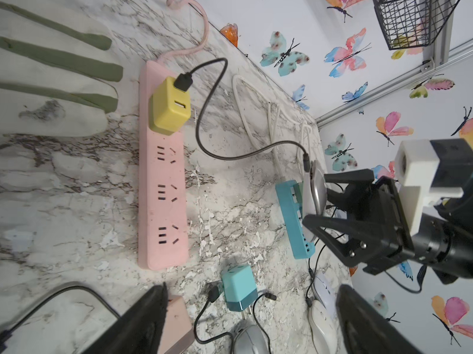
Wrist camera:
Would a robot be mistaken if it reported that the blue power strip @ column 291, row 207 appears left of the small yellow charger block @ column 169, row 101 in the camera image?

Yes.

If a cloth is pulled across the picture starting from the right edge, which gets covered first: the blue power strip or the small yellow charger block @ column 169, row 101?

The blue power strip.

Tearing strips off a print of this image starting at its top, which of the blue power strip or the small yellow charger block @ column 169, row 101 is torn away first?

The small yellow charger block.

